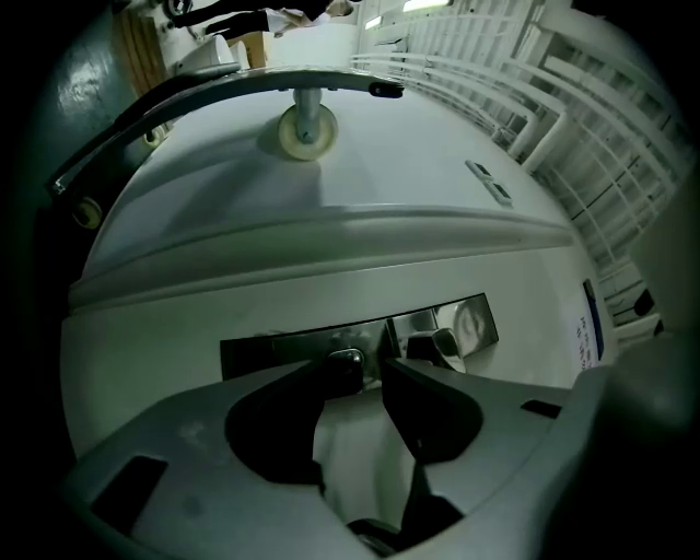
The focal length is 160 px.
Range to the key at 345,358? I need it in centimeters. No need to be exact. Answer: From where the picture was taken, the key at 345,358 is about 14 centimeters away.
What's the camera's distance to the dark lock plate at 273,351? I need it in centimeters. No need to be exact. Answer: Along the camera's viewing axis, the dark lock plate at 273,351 is 14 centimeters out.
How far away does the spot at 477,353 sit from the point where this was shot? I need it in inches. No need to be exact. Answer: Looking through the camera, the spot at 477,353 is about 7 inches away.
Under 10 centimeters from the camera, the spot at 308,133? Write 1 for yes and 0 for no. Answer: 0
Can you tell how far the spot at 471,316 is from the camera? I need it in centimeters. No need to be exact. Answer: Looking through the camera, the spot at 471,316 is about 17 centimeters away.
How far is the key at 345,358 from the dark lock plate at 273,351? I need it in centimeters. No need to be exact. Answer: Straight-line distance, the key at 345,358 to the dark lock plate at 273,351: 7 centimeters.
